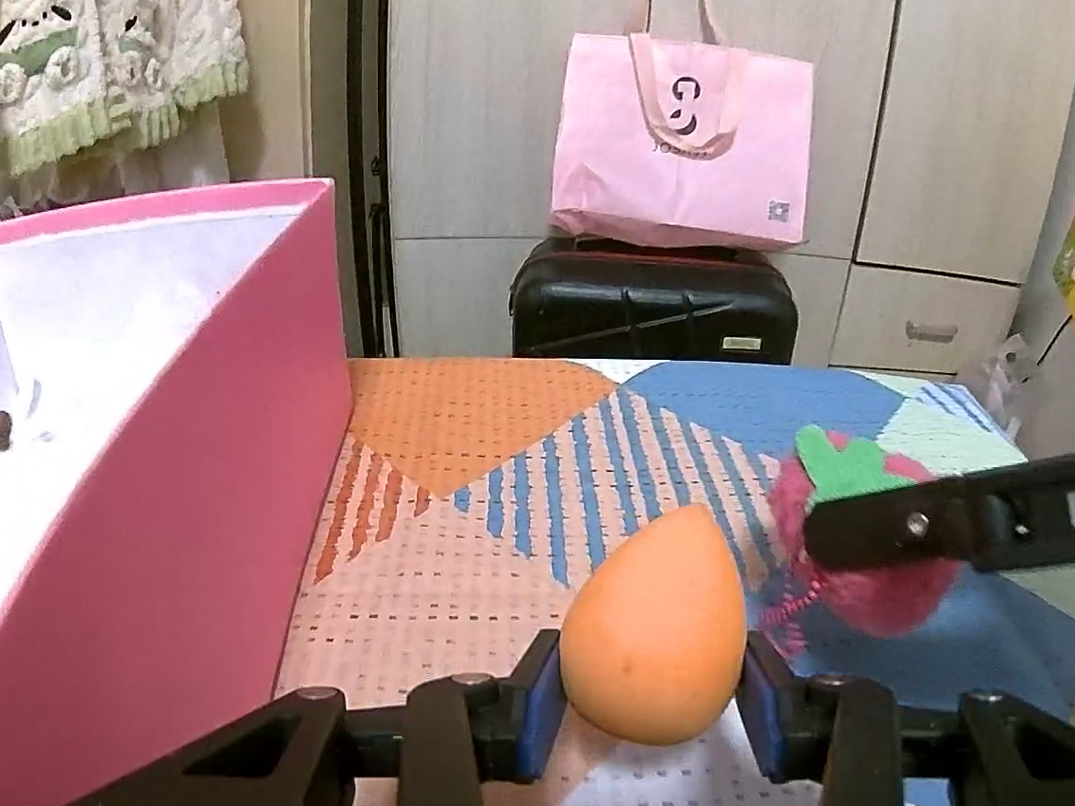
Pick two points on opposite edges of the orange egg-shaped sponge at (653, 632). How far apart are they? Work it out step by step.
True size ≈ 3.6 cm
Opposite edges: (561, 664), (743, 603)
Apparent size = √((743 − 561)² + (664 − 603)²) = 192 px
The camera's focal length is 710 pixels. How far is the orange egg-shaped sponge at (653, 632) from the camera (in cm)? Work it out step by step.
Depth = focal length × true size ÷ apparent size = 710 × 3.6 ÷ 192 = 13.3 cm
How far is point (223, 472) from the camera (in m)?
0.157
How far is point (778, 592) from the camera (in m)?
0.243
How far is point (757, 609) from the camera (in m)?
0.236
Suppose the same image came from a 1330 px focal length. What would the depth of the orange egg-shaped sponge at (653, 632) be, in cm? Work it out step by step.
Depth = focal length × true size ÷ apparent size = 1330 × 3.6 ÷ 192 = 24.9 cm
